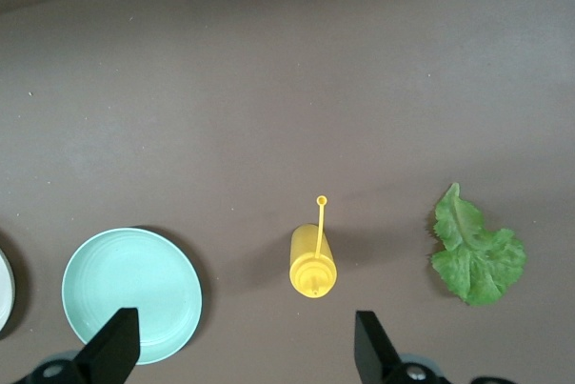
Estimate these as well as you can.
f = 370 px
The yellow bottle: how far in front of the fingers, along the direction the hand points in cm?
19.7
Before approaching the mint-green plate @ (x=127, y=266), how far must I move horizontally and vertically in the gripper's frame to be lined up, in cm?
left: 19.8; down: 9.9
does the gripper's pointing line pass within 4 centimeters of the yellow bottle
No.
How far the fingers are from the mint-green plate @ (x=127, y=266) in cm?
41.9
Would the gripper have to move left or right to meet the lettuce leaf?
right
